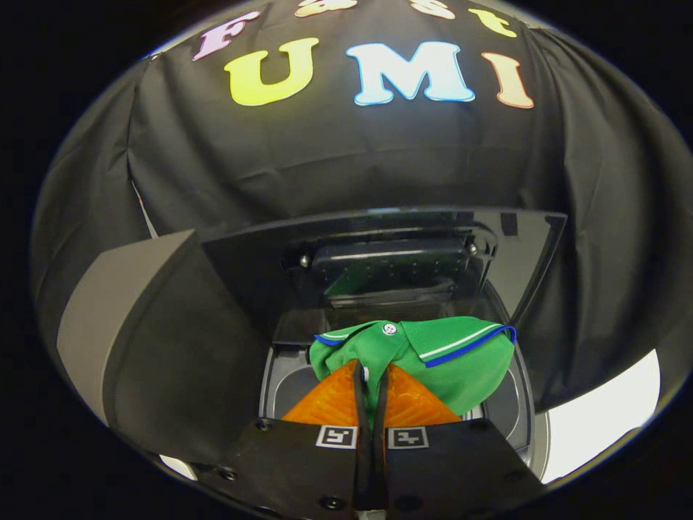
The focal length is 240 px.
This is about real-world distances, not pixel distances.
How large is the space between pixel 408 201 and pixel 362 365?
680mm

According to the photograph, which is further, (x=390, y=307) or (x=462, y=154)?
(x=462, y=154)

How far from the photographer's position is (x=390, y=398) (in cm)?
9.1

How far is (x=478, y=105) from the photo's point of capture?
489 mm

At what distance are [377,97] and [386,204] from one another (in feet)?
1.32

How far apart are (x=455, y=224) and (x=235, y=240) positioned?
196mm

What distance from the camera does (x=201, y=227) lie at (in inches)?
31.92

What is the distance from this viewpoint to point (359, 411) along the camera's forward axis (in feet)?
0.26

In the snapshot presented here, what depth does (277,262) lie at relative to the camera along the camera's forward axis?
22.0cm

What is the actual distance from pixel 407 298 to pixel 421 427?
0.17m

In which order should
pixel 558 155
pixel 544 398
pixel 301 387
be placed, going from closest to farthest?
pixel 301 387 → pixel 558 155 → pixel 544 398

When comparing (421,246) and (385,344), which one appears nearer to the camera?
(385,344)

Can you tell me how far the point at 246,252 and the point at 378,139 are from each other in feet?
1.95

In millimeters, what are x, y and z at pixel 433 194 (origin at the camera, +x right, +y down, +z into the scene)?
(271, -244, 693)

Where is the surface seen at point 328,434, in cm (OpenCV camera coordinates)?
(-0.9, 6.7, 5.9)

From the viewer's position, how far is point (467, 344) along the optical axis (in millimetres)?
130

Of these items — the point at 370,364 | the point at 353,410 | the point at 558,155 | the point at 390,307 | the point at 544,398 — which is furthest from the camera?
the point at 544,398

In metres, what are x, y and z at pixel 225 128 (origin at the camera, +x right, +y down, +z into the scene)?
(-0.425, -0.503, 0.597)

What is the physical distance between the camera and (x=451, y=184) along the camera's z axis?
668mm

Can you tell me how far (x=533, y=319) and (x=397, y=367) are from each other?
1073 millimetres

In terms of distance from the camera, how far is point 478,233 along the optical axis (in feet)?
0.59

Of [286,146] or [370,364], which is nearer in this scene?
[370,364]

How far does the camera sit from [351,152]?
0.65m
